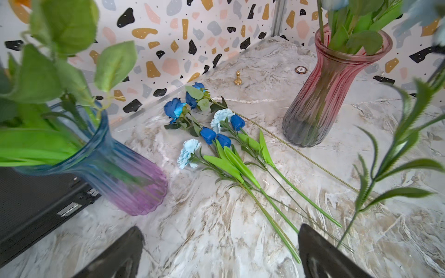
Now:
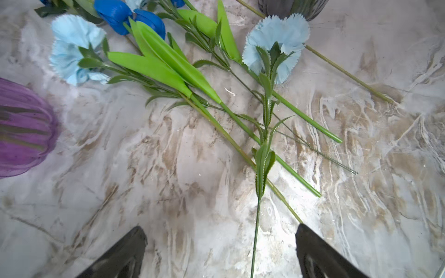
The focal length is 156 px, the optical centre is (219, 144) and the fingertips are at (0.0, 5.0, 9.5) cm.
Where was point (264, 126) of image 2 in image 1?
[287, 207]
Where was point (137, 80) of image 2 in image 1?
[213, 169]
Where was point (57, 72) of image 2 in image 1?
[179, 163]
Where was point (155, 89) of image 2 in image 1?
[222, 174]
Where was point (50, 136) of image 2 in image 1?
[164, 195]
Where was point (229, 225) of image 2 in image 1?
[262, 273]
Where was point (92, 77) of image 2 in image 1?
[191, 165]
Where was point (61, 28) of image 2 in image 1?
[186, 145]
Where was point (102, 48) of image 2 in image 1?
[199, 151]
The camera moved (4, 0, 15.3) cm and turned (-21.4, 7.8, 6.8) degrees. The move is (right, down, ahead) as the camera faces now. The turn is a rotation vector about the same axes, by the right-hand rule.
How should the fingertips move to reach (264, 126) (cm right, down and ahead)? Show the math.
In image 1: (287, 207)
Lens distortion: small, but non-square pixels can throw off triangulation
Depth ≈ 19.5 cm
Right of the camera ≈ 5.6 cm
Down from the camera ≈ -2.1 cm
Offset = (right, down, depth) − fingertips = (5.6, -2.1, 19.5) − (0.0, 5.0, 9.5) = (5.6, -7.1, 10.0) cm
If I closed now, would that point be between the fingertips? no
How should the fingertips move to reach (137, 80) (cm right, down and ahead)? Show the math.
In image 1: (213, 169)
Lens distortion: small
Corrected for the turn = (213, 169) rotated by (21.4, -7.8, -6.8) degrees = (191, 112)
Parallax in x = 191 − 137 = 54 px
Pixels from centre = 191 − 219 = -28 px
Depth = (focal length × move right − pixels from centre × move ahead) / parallax = (156 × 4 − (-28) × 15.3) / 54 = (624 − (-428.4)) / 54 = 1052.4 / 54 = 19.5 cm
Right of the camera ≈ -10.4 cm
Down from the camera ≈ -7.5 cm
Offset = (right, down, depth) − fingertips = (-10.4, -7.5, 19.5) − (0.0, 5.0, 9.5) = (-10.4, -12.5, 10.0) cm
If I closed now, would that point be between the fingertips? no
